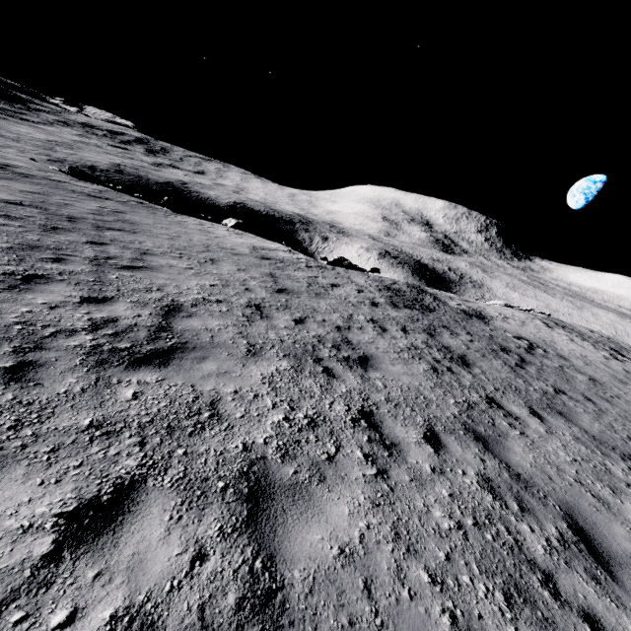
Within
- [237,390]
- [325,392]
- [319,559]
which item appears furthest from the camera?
[325,392]

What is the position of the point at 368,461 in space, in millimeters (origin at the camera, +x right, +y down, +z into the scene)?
(613, 1701, 3666)

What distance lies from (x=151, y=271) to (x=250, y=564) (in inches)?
277

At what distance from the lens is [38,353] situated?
11.6 ft

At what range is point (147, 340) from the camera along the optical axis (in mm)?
4613

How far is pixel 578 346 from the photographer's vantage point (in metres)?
18.5

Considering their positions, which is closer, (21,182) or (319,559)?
(319,559)

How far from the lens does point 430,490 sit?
3.59 m

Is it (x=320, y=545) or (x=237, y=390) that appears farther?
(x=237, y=390)

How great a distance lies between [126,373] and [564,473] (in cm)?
676

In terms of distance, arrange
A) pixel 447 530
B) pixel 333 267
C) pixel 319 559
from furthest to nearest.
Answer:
pixel 333 267
pixel 447 530
pixel 319 559

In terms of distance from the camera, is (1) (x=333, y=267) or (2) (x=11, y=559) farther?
(1) (x=333, y=267)

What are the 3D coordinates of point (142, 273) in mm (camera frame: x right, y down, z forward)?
(-3993, -967, 7281)

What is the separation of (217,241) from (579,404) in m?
14.2

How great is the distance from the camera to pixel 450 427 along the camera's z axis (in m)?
5.26

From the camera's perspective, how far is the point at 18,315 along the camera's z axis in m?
4.07

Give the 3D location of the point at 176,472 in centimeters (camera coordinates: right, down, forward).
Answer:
(-118, 134, 270)

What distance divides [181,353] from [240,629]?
3411 mm

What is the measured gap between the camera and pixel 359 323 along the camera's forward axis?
9.46 meters

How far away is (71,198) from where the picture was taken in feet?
41.1

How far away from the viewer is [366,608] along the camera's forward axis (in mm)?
2182

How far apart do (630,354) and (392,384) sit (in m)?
26.6

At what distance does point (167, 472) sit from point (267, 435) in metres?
1.13
